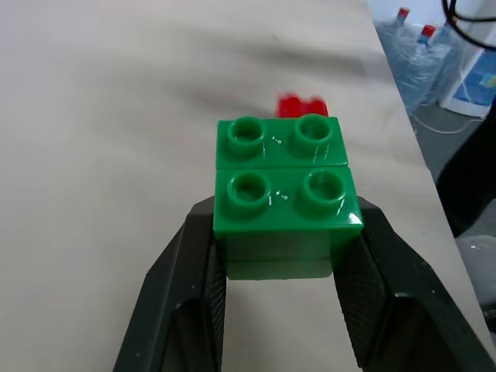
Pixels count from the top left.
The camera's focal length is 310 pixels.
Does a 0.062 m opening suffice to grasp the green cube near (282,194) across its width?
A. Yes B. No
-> A
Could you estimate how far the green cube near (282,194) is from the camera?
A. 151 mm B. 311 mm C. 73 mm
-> C
